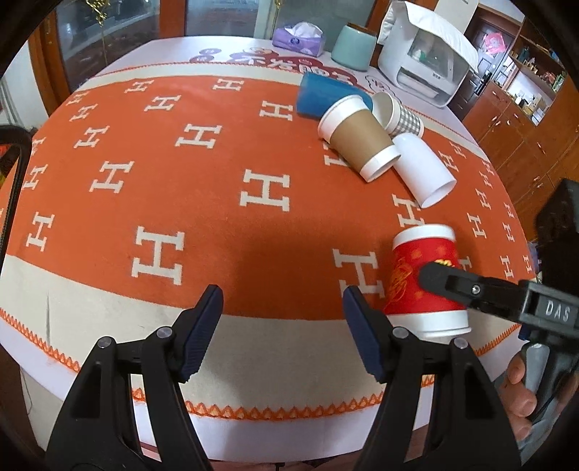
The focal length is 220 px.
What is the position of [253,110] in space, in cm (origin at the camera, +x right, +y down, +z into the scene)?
(-4.6, -17.3, 29.2)

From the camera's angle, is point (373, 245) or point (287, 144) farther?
point (287, 144)

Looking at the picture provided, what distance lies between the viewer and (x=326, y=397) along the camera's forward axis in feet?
0.453

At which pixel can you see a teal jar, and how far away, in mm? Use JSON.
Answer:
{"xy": [354, 47], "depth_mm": 453}

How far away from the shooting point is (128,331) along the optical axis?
13.1cm

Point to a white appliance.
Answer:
[423,58]

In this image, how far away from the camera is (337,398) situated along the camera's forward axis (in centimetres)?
13.8

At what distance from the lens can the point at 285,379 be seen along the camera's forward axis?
0.142 metres

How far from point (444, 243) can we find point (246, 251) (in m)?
0.163

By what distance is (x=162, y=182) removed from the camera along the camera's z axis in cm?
20.3

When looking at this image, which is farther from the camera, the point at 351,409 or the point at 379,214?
the point at 379,214

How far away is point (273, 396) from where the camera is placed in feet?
0.437

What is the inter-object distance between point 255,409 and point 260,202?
185 millimetres

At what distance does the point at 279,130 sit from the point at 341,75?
1.174 ft

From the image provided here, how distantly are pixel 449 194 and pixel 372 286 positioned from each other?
253 millimetres

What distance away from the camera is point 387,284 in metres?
0.199

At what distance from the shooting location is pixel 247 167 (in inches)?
9.20

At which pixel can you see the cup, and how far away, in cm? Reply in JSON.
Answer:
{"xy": [407, 278], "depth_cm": 14.3}

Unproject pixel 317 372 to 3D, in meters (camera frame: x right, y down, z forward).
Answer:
(0.026, 0.114, 0.148)

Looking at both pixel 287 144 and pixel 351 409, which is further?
pixel 287 144

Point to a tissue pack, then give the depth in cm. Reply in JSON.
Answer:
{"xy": [298, 37], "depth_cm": 46.2}
